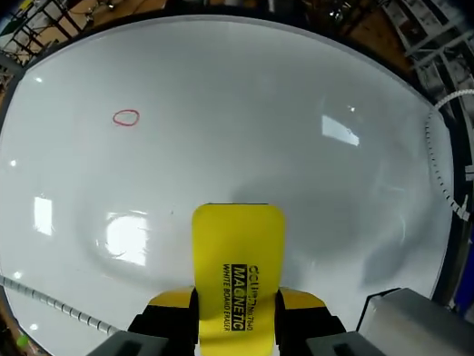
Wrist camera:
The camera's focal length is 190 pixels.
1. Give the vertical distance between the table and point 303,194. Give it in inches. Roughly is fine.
~0 inches
